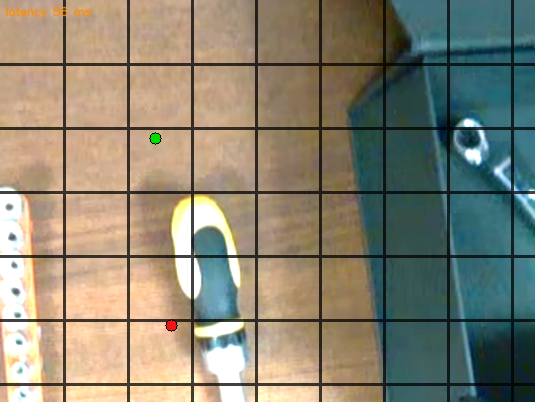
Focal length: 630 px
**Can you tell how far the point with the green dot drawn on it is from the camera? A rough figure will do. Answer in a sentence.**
The distance from the camera to the point with the green dot drawn on it is 34 cm.

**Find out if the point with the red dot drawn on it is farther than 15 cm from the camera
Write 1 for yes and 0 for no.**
1

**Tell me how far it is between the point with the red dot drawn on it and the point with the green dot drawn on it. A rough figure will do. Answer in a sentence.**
Going straight from the point with the red dot drawn on it to the point with the green dot drawn on it covers 10 cm.

